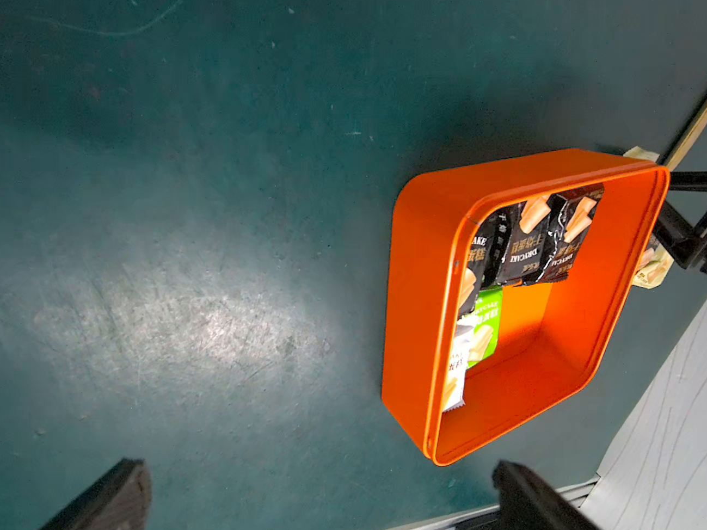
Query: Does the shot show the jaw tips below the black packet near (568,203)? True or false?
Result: True.
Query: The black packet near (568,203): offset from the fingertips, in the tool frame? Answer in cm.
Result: It's 16.0 centimetres right, 2.3 centimetres up and 17.2 centimetres forward.
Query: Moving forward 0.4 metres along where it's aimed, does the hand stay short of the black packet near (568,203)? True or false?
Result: false
